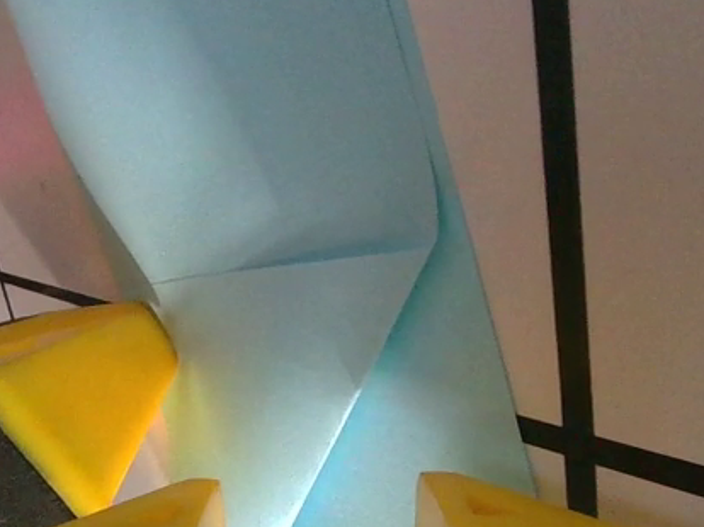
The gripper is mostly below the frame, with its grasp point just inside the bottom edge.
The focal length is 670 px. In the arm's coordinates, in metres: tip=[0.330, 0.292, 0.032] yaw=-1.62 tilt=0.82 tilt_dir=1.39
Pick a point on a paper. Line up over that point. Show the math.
Paper: at (210, 26)
Where the gripper would land: (403, 453)
Gap right in the image ≈ -0.038 m
Gap up in the image ≈ 0.062 m
Image right, in the arm's axes = (cos(yaw), sin(yaw)) = (cos(-1.62), sin(-1.62)) = (-0.049, -0.999)
Image up, in the arm's axes = (-sin(yaw), cos(yaw)) = (0.999, -0.049)
Move = gap right × image right + gap up × image up = -0.038 × (-0.049, -0.999) + 0.062 × (0.999, -0.049) = (0.064, 0.035) m
Target = tip + move = (0.330, 0.292) + (0.064, 0.035) = (0.394, 0.327) m
Distance to move = √(0.064² + 0.035²) = 0.073 m
Lined up before the move (within 0.02 m)? 0.073 ≥ 0.02, so no
